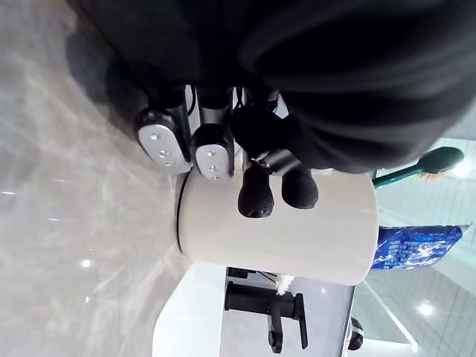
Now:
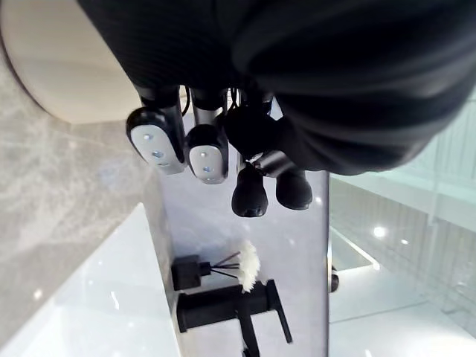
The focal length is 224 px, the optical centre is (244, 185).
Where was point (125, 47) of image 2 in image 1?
on the gripper
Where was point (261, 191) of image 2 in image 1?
moved
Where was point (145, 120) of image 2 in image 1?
on the gripper
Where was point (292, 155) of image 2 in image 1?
on the gripper
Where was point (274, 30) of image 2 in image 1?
on the gripper
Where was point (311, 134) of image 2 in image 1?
on the gripper
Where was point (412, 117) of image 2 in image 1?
on the gripper
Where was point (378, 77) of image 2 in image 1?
on the gripper
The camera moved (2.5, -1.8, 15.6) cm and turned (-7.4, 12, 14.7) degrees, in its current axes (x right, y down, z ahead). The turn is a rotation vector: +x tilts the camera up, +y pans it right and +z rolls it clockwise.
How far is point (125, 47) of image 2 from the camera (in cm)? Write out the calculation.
Same point in image 1: it moves with the camera, so can't triangulate
Estimated depth ≈ 5.8 cm
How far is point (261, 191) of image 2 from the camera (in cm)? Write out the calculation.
Same point in image 1: it moved, so can't triangulate
Estimated depth ≈ 12.4 cm
